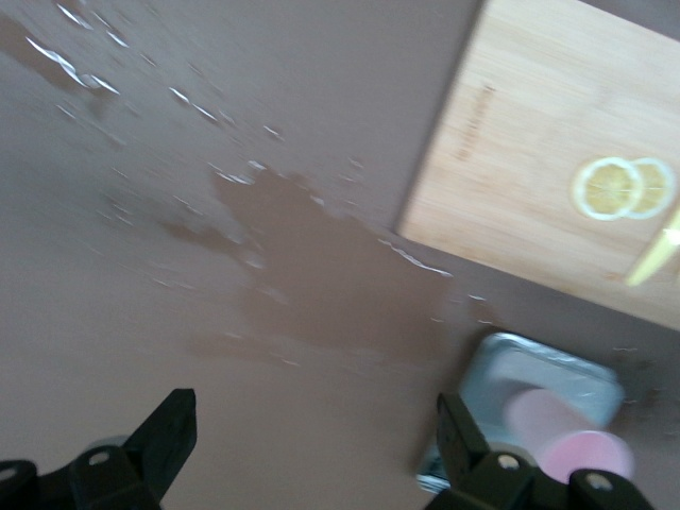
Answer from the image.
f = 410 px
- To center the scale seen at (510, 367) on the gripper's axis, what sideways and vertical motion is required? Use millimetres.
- right: 174 millimetres / down: 64 millimetres
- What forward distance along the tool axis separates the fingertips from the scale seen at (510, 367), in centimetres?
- 23.5 centimetres
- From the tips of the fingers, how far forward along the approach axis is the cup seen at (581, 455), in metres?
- 0.157 metres
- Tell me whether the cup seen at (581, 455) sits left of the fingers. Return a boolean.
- false
